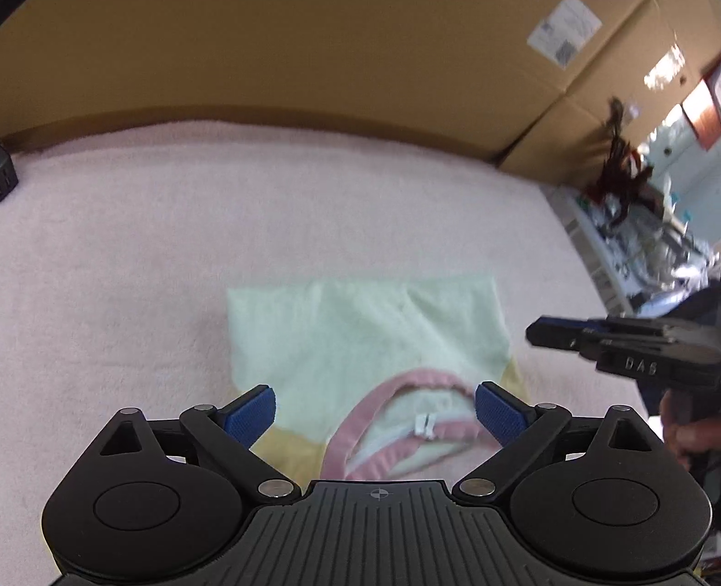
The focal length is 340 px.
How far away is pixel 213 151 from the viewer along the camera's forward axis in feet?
0.954

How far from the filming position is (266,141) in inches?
12.64

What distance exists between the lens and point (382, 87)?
0.309 m

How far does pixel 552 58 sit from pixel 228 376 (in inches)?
17.82

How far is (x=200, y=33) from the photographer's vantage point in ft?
0.631

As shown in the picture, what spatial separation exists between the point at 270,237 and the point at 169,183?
11.0cm

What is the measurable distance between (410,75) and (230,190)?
21.3 centimetres

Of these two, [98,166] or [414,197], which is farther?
[414,197]

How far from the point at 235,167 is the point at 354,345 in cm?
19.9

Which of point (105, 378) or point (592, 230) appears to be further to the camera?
point (592, 230)

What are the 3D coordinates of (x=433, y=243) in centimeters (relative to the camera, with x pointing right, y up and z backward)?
(7.0, 4.8, -32.7)

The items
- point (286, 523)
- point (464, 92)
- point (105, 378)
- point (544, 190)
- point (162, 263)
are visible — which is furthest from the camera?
point (544, 190)

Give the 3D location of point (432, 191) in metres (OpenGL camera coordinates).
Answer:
(0.080, 0.115, -0.370)

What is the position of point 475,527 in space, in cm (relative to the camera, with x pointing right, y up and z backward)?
(2.0, -4.1, -4.7)

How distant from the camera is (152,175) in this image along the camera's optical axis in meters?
0.255

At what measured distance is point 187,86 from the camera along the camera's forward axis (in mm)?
244

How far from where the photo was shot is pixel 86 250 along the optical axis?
20.5cm

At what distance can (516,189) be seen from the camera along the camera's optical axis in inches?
18.06

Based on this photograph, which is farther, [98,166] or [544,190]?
[544,190]

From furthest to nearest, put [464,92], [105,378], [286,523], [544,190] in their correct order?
[544,190]
[464,92]
[105,378]
[286,523]

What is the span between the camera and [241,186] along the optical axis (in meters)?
0.284

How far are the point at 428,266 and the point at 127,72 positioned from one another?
1.085 feet

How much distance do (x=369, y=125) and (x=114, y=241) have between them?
11.53 inches
